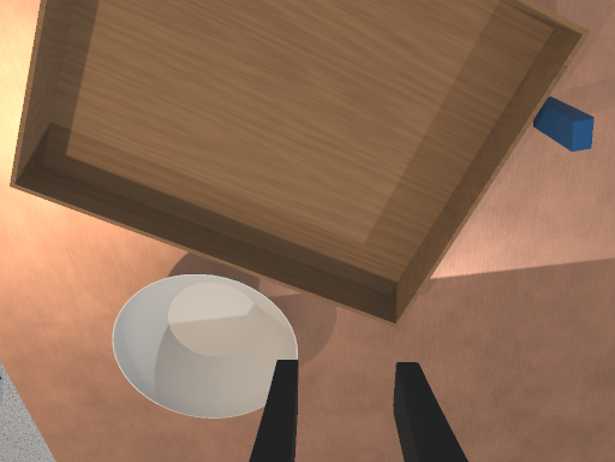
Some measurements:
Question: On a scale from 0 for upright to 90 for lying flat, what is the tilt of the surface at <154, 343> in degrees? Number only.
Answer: 43

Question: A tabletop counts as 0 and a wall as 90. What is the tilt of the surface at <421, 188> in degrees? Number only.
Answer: 0

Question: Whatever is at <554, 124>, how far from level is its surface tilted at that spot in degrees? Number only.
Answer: 90

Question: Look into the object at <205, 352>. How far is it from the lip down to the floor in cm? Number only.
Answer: 4.1

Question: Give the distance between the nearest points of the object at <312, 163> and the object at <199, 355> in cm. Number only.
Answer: 0.8

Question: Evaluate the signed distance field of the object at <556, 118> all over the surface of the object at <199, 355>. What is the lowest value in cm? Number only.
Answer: 23.1

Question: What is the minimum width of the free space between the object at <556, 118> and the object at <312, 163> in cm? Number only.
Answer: 1.4

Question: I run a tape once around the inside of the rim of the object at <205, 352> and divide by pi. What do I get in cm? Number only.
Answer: 14.9

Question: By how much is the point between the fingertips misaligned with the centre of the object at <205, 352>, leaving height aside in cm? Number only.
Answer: 19.3

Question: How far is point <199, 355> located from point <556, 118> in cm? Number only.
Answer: 35.2

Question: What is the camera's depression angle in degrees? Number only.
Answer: 63

